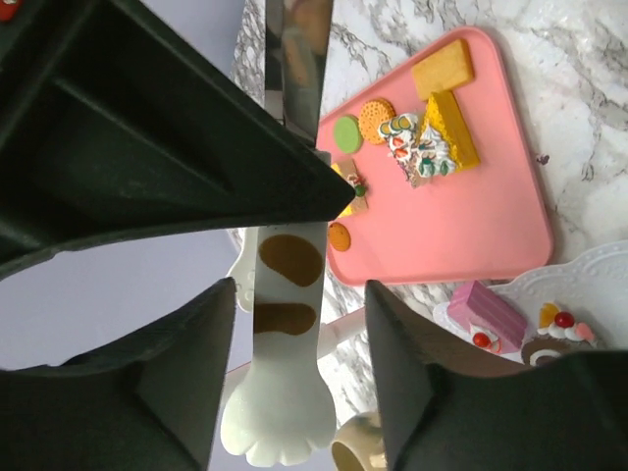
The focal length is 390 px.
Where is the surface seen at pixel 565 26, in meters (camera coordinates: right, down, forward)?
(0.176, -0.151, 0.269)

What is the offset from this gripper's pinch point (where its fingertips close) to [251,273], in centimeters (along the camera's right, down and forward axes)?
(-3.1, 0.0, 7.5)

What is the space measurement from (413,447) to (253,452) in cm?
8.8

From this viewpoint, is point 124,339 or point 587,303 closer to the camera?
point 124,339

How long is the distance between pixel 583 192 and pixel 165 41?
0.31 meters

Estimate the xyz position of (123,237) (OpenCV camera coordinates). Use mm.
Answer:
(-52, -1, 103)

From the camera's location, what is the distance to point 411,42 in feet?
1.21

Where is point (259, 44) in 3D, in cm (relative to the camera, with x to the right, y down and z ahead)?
(-8.5, -28.7, 56.0)

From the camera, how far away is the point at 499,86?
1.026 ft

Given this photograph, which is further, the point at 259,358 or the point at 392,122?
the point at 392,122

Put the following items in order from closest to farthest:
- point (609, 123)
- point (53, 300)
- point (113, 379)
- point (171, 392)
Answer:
point (113, 379)
point (171, 392)
point (609, 123)
point (53, 300)

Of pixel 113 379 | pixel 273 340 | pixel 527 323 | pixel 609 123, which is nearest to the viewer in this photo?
pixel 113 379

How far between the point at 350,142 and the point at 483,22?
0.19 metres

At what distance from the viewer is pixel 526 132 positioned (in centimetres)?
30.9

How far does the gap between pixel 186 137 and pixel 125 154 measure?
16 millimetres

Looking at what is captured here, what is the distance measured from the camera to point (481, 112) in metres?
0.33

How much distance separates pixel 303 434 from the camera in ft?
0.47

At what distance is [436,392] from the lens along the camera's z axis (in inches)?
2.46

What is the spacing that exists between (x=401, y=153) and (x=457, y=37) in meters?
0.11

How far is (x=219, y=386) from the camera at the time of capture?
12.6 cm

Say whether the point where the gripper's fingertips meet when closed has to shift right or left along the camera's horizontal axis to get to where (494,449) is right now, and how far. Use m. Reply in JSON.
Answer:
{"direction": "right", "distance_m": 0.030}

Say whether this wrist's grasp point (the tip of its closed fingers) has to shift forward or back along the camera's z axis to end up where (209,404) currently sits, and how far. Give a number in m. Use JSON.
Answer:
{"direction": "back", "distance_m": 0.035}

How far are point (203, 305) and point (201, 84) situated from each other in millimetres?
61

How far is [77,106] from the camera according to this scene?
0.09m

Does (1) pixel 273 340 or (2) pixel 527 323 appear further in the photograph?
(2) pixel 527 323

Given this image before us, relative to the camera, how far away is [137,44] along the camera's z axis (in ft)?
0.28

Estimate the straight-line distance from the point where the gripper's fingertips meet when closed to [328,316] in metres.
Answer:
0.49
